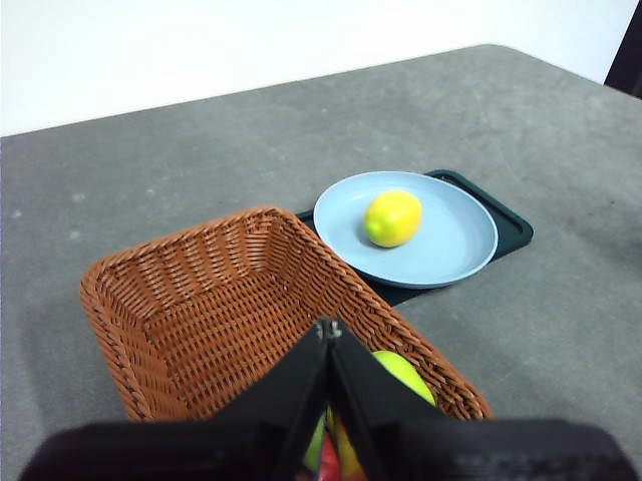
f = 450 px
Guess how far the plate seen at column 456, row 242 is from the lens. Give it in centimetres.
52 cm
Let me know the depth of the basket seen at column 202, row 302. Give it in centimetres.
42 cm
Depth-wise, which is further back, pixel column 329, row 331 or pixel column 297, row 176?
pixel column 297, row 176
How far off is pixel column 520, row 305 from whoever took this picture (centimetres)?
46 cm
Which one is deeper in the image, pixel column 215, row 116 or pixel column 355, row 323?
pixel column 215, row 116
